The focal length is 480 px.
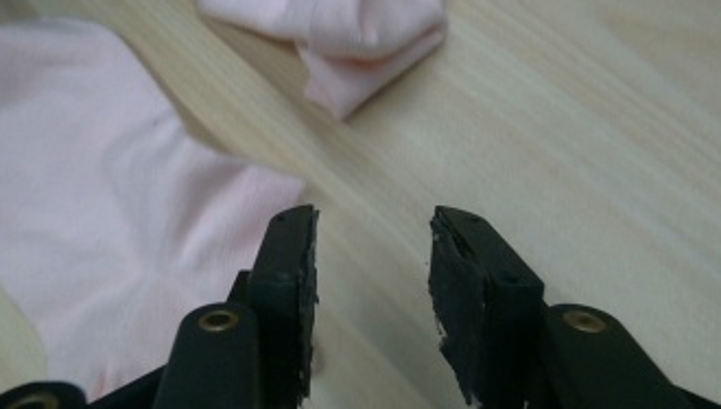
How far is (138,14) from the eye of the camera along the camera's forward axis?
0.583 feet

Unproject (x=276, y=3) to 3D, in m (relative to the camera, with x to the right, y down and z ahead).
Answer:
(-0.027, -0.064, 0.152)

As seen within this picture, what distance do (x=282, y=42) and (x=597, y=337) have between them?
0.465ft

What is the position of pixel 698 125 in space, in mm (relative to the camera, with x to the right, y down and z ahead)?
(103, -24, 151)

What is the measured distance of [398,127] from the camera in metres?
0.156

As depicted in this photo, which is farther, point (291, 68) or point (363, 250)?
point (291, 68)

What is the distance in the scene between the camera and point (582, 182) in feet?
0.481

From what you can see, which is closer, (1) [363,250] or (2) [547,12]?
(1) [363,250]

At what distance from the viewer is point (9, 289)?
0.145 m

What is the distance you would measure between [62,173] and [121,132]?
0.024 meters

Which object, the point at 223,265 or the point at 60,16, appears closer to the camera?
the point at 223,265

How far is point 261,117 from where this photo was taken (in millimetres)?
160

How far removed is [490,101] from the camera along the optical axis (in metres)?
0.157

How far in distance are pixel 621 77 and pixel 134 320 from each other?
0.167m

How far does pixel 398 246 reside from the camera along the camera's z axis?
0.469 feet

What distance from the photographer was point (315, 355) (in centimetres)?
13.4

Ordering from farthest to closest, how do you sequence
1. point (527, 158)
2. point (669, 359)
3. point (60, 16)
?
point (60, 16) > point (527, 158) > point (669, 359)

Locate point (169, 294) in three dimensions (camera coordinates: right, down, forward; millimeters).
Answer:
(-55, 26, 133)

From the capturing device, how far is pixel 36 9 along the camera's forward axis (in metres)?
0.182

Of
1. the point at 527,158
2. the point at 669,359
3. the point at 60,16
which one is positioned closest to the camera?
the point at 669,359

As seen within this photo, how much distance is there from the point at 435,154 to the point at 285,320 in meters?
0.093

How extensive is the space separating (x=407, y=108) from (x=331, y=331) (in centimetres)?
7.5

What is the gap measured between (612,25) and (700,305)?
0.305 feet
